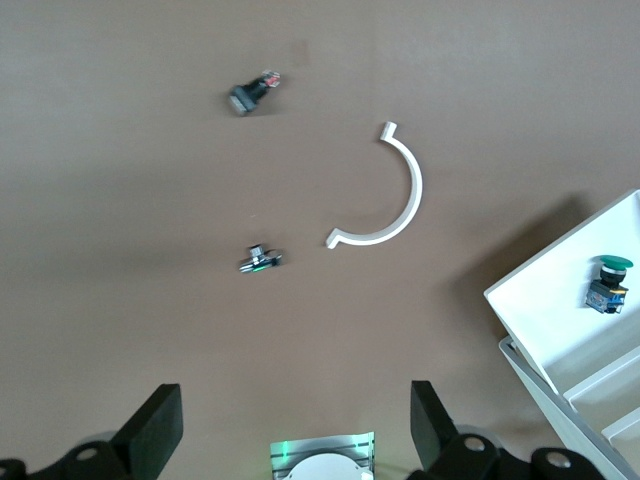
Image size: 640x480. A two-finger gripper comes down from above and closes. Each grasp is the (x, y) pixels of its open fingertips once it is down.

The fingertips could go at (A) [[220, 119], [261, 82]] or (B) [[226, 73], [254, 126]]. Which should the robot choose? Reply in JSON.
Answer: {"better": "B", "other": "slips"}

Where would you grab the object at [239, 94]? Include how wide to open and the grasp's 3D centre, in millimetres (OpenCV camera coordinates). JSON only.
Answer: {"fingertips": [[249, 72], [267, 111]], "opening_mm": 50, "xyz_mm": [-81, -193, 490]}

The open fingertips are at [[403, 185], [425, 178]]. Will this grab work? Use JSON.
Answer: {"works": true}

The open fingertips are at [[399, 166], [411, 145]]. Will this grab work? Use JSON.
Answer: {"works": true}

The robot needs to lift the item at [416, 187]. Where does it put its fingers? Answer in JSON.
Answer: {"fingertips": [[399, 205], [417, 214]]}

